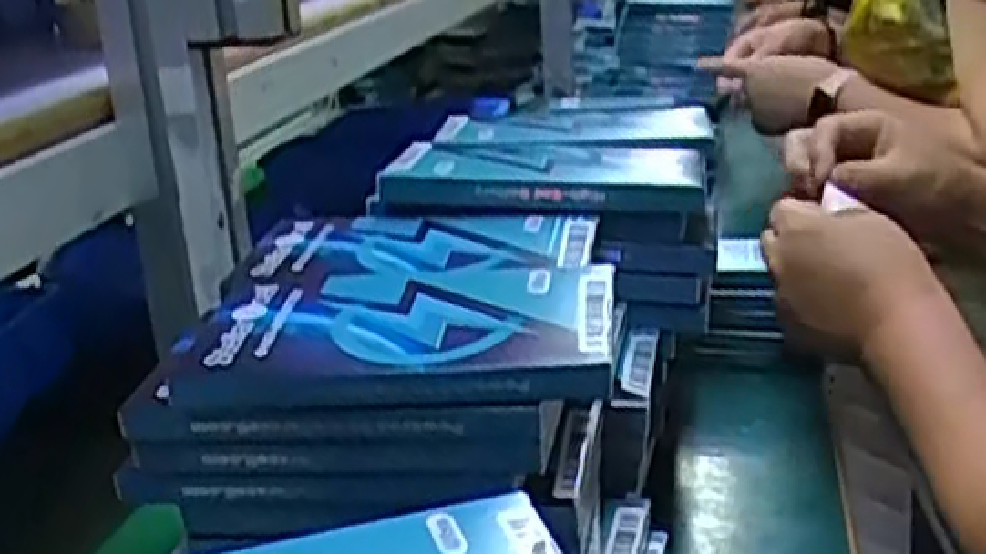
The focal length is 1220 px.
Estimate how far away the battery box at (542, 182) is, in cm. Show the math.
Edge pixels: (376, 176), (707, 180)
True span ~ 14.1 cm
Span in pixels = sqrt((707 - 376)**2 + (180 - 176)**2) = 331 px
Distance = focal length * true span / span in pixels = 1220 * 14.1 / 331 = 52.0 cm
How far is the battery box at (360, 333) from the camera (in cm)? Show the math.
Edge pixels: (174, 346), (614, 330)
True span ~ 14.3 cm
Span in pixels = sqrt((614 - 174)**2 + (346 - 330)**2) = 440 px
Distance = focal length * true span / span in pixels = 1220 * 14.3 / 440 = 39.6 cm
